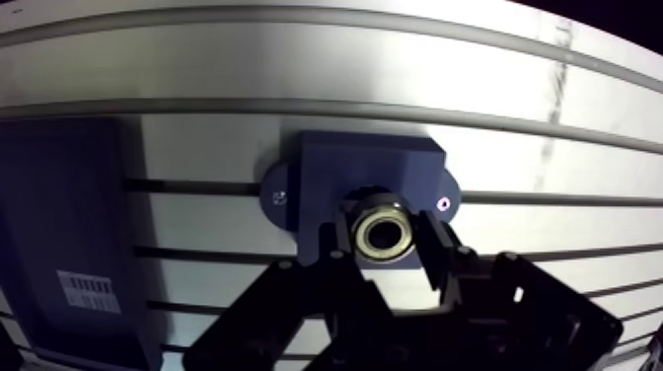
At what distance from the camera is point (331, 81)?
19.3cm

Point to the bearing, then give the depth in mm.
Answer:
(382,232), 177 mm

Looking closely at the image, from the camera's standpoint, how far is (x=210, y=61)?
186 millimetres

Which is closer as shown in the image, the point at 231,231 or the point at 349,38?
the point at 349,38

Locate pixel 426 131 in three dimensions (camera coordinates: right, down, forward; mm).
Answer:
(62, -33, 207)

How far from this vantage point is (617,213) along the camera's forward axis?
0.241m

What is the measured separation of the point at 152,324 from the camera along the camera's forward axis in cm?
26.2

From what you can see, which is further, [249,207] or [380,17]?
[249,207]

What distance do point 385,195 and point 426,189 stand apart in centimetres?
3.2

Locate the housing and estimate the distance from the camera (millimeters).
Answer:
[361,166], 190 millimeters

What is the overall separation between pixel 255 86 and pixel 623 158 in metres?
0.270

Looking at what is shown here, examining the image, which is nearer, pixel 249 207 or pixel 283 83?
pixel 283 83

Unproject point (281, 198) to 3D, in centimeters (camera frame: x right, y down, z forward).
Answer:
(-2.0, 0.5, 21.1)

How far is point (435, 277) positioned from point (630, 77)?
224mm

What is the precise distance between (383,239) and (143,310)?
0.183m

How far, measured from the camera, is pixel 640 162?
0.725ft

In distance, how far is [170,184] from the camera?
22.2 cm

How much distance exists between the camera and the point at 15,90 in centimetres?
18.1

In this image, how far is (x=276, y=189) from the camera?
0.210 meters
